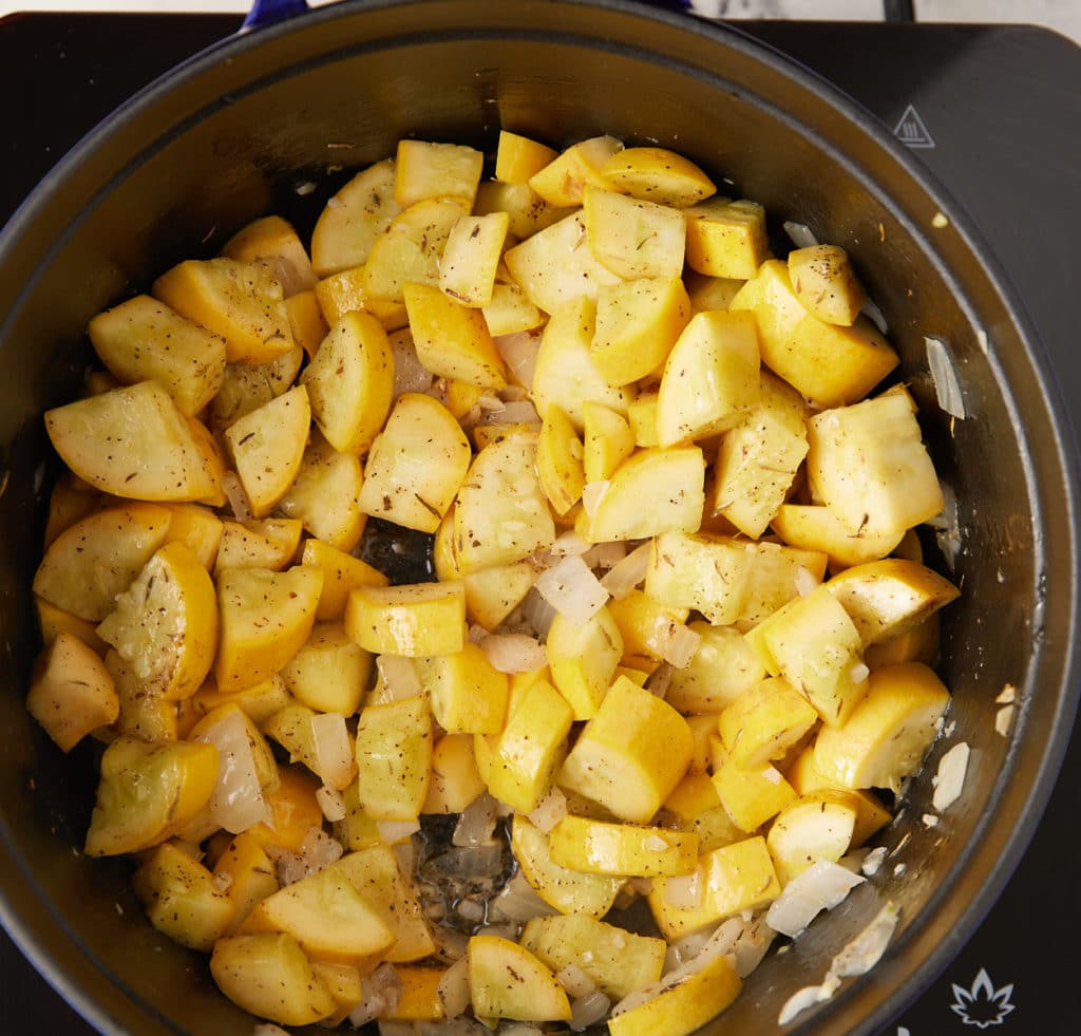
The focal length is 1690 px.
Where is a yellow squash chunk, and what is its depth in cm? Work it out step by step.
Position in the image: (132, 445)
Opposite edges: (45, 412), (216, 482)
Span in pixels = √((216 - 45)² + (482 - 412)²) = 185 px
Physical span ≈ 4.4 cm
Distance = focal length × physical span / span in pixels = 1690 × 4.4 / 185 = 40.2 cm
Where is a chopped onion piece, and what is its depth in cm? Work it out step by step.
Position in the image: (233, 775)
Opposite edges: (226, 714), (241, 830)
Span in pixels = √((241 - 226)² + (830 - 714)²) = 117 px
Physical span ≈ 2.9 cm
Distance = focal length × physical span / span in pixels = 1690 × 2.9 / 117 = 41.9 cm
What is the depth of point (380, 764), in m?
0.419
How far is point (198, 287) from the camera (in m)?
0.415
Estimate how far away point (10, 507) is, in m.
0.400
